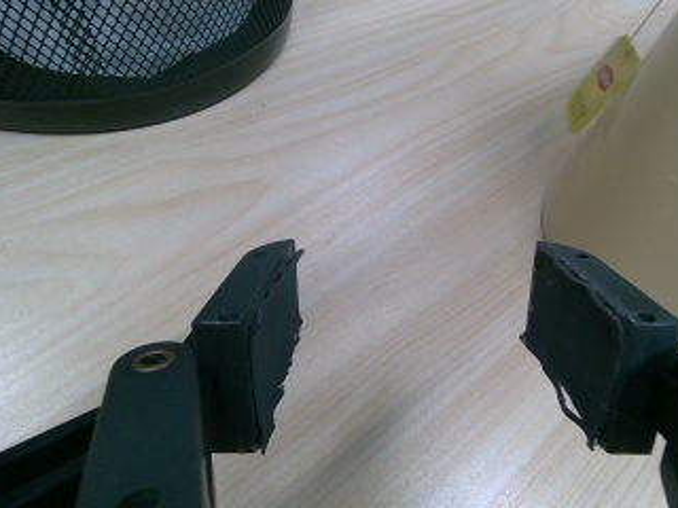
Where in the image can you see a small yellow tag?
(604, 79)

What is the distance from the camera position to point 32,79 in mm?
163

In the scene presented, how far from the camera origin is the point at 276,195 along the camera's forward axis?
0.589ft

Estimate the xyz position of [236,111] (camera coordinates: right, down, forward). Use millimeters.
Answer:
(-43, -61, 200)

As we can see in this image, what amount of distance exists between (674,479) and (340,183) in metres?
0.148

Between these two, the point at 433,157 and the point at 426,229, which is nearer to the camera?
the point at 426,229

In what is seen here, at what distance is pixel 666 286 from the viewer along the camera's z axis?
13.4 cm

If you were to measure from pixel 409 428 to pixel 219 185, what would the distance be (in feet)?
0.364

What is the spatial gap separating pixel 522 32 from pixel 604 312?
25.9 cm

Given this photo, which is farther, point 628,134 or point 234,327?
point 628,134

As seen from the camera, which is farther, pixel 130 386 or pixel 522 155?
pixel 522 155

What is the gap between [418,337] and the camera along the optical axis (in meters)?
0.157

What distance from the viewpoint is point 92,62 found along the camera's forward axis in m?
0.164

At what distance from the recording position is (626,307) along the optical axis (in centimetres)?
7.0

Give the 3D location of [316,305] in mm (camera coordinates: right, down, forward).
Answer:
(-7, 18, 158)

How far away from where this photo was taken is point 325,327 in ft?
0.504

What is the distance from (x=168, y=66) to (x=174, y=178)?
0.042 meters

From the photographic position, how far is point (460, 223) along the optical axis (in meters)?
0.186
